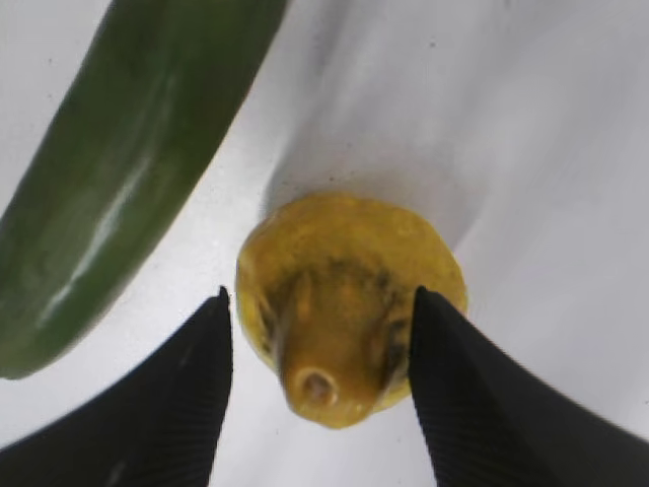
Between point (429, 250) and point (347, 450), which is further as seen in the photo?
point (347, 450)

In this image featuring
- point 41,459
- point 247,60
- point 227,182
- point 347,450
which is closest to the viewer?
point 41,459

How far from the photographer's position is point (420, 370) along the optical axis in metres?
0.112

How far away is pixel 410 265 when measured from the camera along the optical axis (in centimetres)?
13.7

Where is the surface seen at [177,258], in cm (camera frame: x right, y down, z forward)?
(-5.5, 1.2, 18.6)

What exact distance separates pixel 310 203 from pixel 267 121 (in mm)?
33

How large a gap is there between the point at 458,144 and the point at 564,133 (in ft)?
0.113

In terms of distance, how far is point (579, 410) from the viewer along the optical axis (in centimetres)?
7.4

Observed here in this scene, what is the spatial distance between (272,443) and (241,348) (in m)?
0.055

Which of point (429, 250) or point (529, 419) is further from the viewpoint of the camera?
point (429, 250)

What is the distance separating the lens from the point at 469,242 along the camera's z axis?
0.183 metres

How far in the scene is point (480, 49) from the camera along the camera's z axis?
0.154 metres

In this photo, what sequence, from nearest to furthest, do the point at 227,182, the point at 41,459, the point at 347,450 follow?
1. the point at 41,459
2. the point at 227,182
3. the point at 347,450

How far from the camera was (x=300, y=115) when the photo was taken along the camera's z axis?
163 mm

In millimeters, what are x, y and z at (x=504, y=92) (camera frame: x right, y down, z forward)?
(57, -42, 160)

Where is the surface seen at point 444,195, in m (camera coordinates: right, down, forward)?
(0.041, -0.010, 0.175)

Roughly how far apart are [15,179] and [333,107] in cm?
11.2

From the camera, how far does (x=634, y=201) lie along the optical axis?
0.576ft

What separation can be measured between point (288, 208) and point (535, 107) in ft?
0.283

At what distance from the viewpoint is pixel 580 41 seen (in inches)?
6.04

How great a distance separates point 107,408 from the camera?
0.073m

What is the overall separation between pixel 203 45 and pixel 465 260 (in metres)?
0.119

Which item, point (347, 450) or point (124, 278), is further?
point (347, 450)
